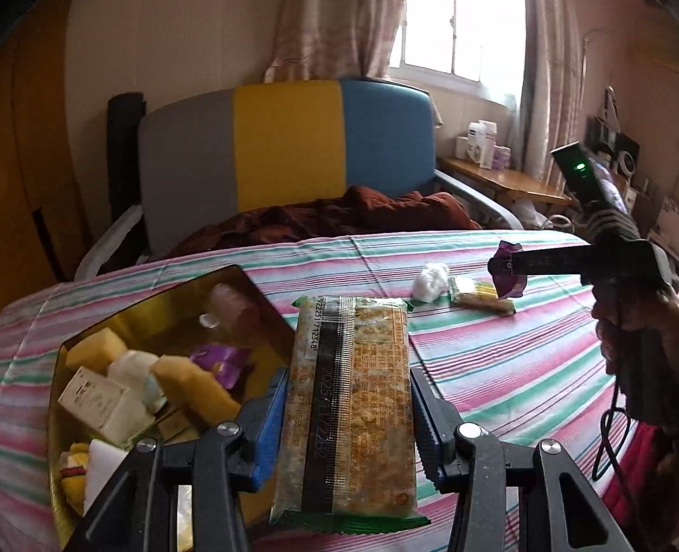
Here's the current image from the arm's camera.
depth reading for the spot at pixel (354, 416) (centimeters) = 9.1
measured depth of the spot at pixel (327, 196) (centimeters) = 97.4
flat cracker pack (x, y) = (349, 406)
